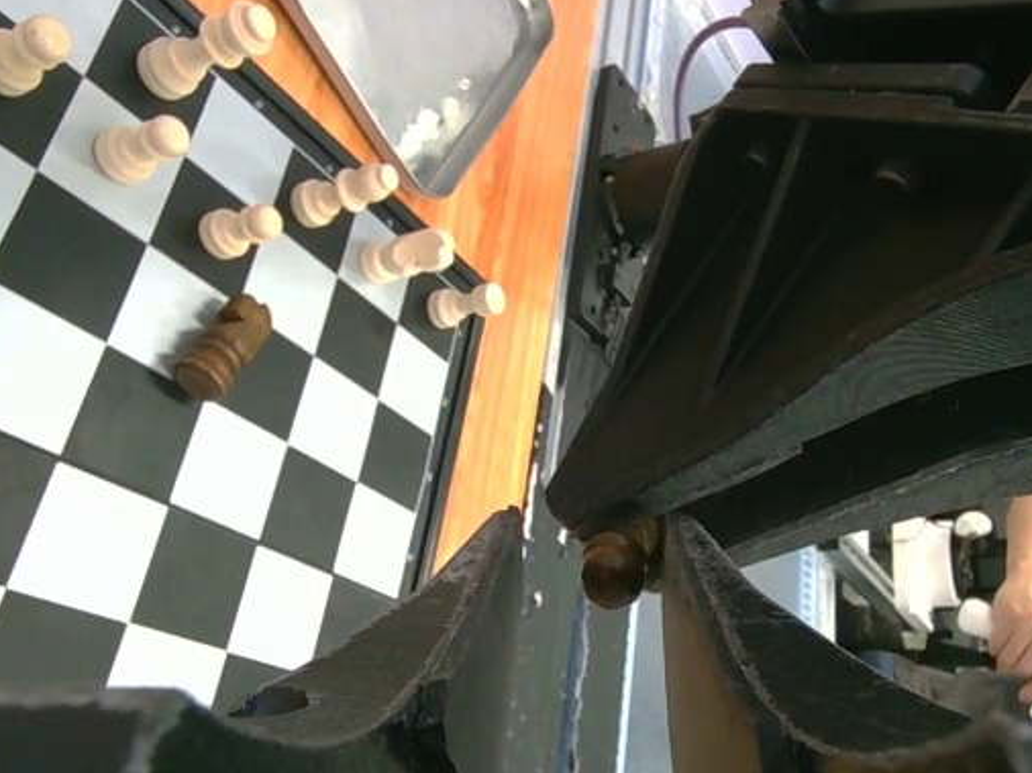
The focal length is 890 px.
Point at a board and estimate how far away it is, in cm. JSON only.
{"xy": [9, 519], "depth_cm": 22.7}
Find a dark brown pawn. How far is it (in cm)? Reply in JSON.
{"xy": [207, 370], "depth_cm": 26.6}
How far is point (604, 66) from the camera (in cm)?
60.1
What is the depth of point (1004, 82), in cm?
12.6
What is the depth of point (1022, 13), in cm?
11.5
